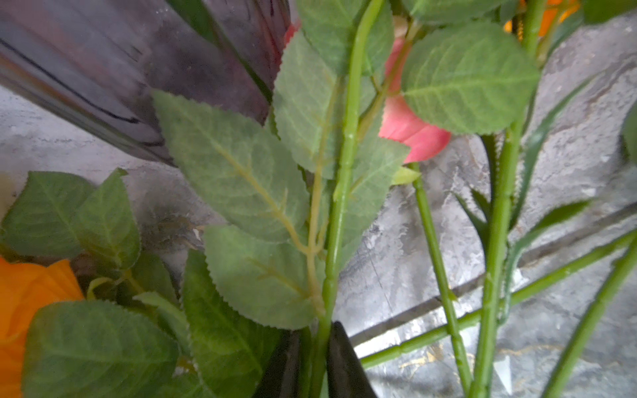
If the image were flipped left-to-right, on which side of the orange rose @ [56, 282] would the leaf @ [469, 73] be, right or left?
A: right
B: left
B: left
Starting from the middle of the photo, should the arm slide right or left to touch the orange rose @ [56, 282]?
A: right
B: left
B: left
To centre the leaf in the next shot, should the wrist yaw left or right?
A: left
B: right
B: right
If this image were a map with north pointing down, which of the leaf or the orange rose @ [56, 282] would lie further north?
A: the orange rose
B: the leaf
A: the orange rose
